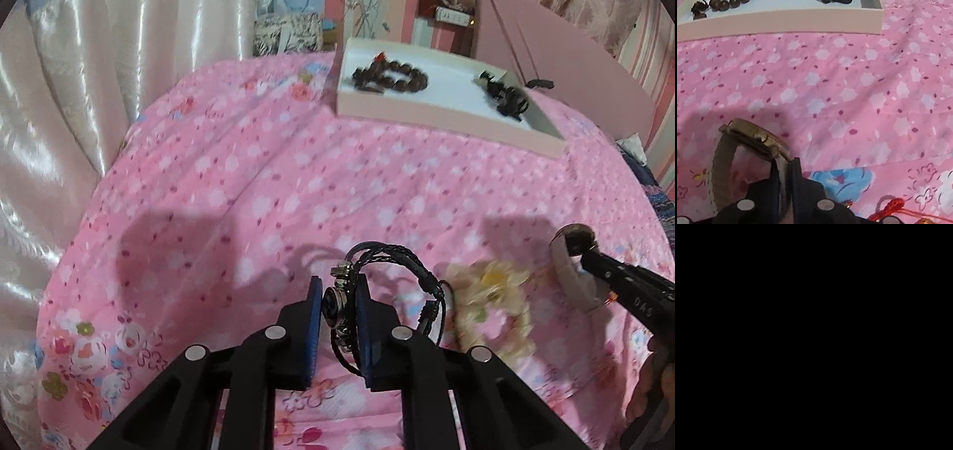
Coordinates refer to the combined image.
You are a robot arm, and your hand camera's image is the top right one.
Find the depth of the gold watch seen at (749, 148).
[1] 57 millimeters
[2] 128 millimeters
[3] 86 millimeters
2
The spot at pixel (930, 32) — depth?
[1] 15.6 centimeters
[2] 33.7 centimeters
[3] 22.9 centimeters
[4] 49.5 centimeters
3
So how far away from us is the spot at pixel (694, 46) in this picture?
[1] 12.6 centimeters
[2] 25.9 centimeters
2
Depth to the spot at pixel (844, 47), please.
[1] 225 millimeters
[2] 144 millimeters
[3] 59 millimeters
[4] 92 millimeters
1
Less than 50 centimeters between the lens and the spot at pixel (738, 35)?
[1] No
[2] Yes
2
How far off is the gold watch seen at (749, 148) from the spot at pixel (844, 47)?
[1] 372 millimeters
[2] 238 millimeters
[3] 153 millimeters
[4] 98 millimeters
3
